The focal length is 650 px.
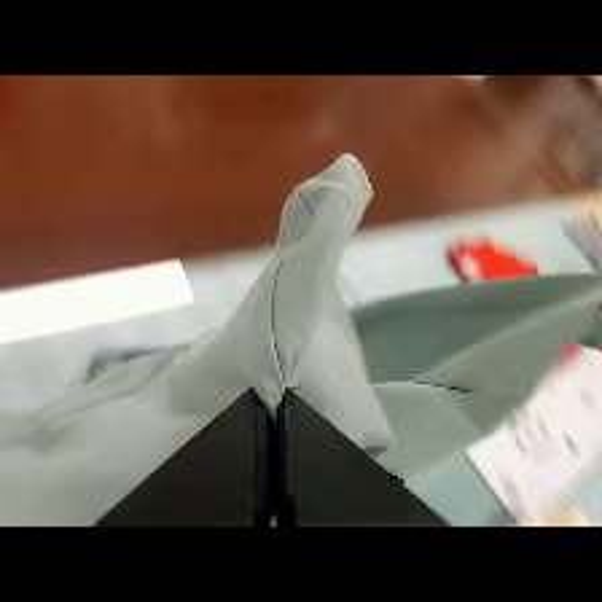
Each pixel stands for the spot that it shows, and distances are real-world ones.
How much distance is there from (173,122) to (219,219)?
221 millimetres

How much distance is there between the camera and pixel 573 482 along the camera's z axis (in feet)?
3.531

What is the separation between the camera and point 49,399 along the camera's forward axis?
684mm

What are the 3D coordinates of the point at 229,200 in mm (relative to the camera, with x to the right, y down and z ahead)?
(-83, -181, 1050)

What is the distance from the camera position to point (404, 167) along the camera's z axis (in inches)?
58.46

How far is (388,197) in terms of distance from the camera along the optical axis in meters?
1.357

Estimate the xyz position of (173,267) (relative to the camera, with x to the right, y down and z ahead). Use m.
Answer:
(-0.148, -0.061, 0.893)

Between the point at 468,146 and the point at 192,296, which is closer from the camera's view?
the point at 192,296

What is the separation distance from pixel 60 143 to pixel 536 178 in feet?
4.767

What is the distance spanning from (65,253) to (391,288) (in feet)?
1.891

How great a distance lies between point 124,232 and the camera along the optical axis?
0.883 m

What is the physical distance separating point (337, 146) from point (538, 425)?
685 millimetres

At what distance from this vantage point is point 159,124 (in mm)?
1075

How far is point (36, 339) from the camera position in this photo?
2.358 feet

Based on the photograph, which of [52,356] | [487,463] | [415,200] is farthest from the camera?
[415,200]

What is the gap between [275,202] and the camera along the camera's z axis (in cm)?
111.1

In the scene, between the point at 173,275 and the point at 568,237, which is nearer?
the point at 173,275

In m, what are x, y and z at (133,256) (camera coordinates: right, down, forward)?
(-0.197, -0.073, 0.864)

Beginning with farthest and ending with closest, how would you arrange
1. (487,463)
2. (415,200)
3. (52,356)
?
1. (415,200)
2. (487,463)
3. (52,356)

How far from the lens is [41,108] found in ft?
3.113

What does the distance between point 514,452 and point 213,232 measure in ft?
1.968

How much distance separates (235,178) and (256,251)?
0.546 feet

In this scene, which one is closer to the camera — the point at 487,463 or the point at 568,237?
the point at 487,463
